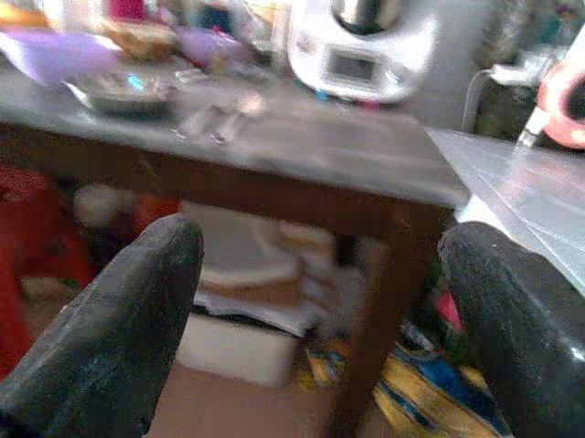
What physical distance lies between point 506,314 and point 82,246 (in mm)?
1007

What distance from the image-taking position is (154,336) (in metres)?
0.07

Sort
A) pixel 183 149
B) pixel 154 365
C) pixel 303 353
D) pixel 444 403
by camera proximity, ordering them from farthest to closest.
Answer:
1. pixel 303 353
2. pixel 444 403
3. pixel 183 149
4. pixel 154 365

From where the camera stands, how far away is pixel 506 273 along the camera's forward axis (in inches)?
2.85

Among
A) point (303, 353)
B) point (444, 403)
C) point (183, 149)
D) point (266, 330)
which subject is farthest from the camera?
point (303, 353)

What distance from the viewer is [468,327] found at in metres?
0.09

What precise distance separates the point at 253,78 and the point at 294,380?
771 mm

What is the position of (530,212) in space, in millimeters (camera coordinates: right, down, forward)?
(248, 0, 383)

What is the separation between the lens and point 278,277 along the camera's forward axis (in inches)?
36.18

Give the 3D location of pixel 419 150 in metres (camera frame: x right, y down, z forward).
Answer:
(0.178, -0.088, 0.519)

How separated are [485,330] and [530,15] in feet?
3.10

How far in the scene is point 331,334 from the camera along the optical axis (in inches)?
37.17

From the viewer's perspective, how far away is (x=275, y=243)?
99.8cm

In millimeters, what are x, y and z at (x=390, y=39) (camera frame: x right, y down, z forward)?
(198, -348, 742)

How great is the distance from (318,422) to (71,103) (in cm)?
85.0

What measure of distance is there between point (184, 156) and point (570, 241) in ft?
1.29

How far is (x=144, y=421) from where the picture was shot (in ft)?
0.23

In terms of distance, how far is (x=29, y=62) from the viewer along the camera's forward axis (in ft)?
1.54

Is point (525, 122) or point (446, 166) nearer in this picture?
point (446, 166)

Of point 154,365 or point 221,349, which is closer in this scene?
point 154,365

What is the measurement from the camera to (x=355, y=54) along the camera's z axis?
740 mm

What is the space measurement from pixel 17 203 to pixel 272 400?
734 mm
